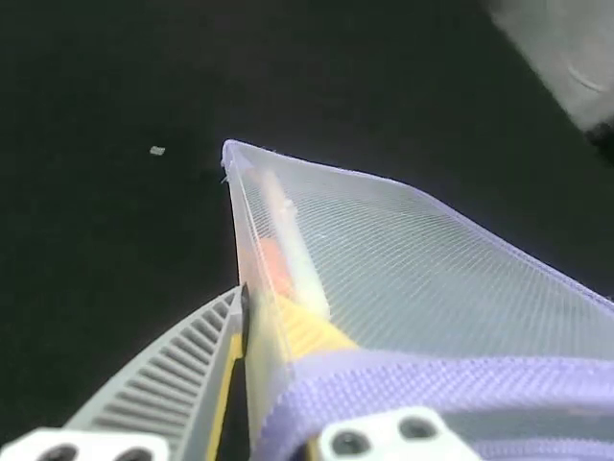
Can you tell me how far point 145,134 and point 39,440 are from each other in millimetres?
225

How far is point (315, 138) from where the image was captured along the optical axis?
0.295 metres

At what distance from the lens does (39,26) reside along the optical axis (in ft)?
0.841

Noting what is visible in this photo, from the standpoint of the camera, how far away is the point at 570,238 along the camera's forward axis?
0.341 m

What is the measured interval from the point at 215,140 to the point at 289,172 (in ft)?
0.176

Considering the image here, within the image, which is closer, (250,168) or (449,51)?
(250,168)

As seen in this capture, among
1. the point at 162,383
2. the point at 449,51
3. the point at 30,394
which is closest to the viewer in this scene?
the point at 162,383

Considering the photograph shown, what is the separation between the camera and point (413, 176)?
0.312 m

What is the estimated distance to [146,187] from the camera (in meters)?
0.267

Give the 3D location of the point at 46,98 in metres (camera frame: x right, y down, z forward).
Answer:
(-0.146, -0.074, 0.256)

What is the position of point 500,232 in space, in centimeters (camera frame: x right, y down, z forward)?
(15.2, 0.6, 32.6)

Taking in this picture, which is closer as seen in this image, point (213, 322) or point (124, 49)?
point (213, 322)

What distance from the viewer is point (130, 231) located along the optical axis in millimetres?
263

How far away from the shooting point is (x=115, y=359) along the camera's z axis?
258 millimetres

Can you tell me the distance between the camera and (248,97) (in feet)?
0.937

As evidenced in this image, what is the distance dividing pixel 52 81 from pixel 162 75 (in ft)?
0.205

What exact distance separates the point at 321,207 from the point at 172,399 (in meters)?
0.169
